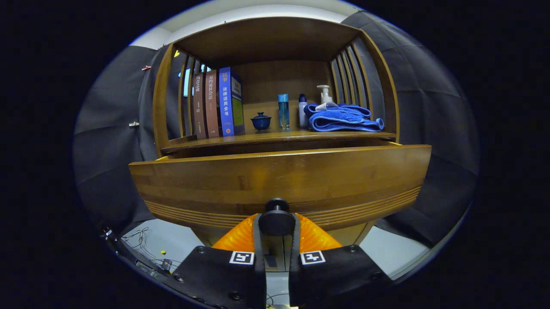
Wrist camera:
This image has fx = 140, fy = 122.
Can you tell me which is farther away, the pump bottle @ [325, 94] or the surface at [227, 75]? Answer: the pump bottle @ [325, 94]
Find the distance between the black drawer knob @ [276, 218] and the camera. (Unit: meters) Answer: approximately 0.120 m
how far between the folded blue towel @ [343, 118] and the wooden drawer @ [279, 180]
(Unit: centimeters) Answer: approximately 23.0 cm
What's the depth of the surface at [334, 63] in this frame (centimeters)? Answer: approximately 44.0 cm
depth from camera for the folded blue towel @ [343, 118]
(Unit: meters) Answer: approximately 0.272 m
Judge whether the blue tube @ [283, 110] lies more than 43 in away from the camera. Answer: no
